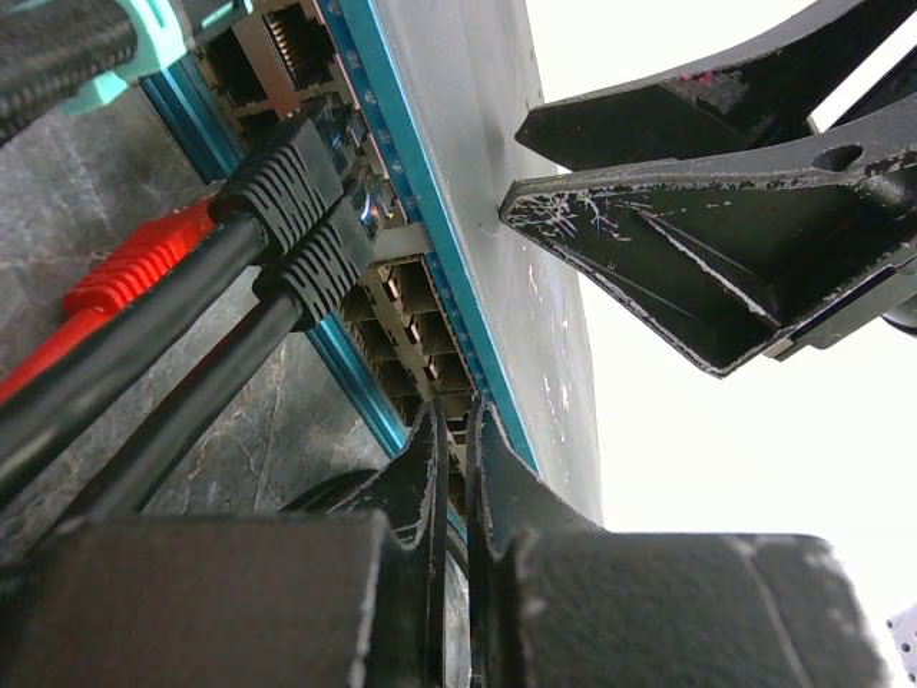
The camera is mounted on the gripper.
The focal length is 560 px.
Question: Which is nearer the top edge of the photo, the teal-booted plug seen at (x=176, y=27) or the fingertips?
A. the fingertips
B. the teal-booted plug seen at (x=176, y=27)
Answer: B.

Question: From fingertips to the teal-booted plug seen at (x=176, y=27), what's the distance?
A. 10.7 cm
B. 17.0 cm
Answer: A.

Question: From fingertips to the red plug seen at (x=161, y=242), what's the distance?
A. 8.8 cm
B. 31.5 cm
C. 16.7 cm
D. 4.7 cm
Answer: A.

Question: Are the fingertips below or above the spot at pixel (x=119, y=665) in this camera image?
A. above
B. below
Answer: A.

